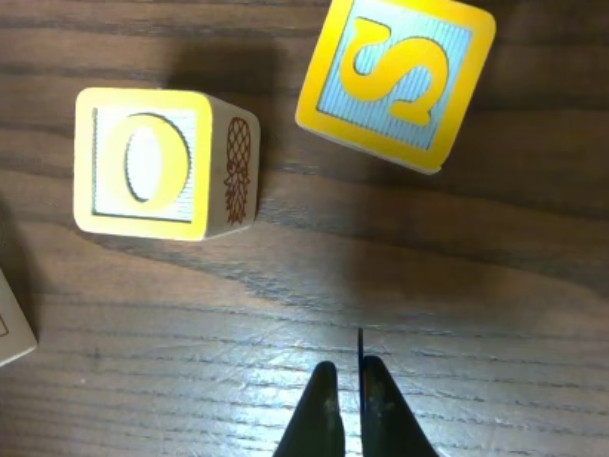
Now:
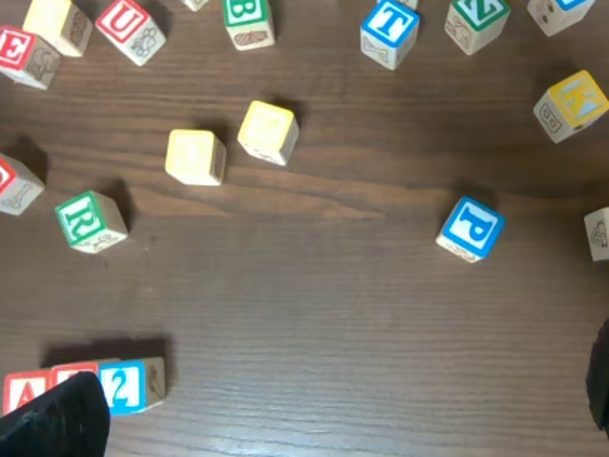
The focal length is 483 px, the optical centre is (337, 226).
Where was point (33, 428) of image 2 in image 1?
on the gripper
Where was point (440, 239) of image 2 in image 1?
out of view
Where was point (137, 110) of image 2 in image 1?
[15, 13]
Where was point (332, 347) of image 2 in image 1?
out of view
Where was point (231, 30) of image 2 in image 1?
out of view
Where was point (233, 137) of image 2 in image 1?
[272, 86]
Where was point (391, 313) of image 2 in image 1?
out of view
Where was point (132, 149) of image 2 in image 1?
[18, 123]
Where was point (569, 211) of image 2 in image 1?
out of view
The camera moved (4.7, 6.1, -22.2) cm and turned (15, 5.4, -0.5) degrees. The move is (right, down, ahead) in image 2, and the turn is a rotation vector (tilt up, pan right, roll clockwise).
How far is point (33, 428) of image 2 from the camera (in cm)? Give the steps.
In image 1: it moves with the camera, so can't triangulate
Estimated depth ≈ 7.2 cm
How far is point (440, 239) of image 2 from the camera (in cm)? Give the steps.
In image 1: out of view, so can't triangulate
Estimated depth ≈ 31.0 cm
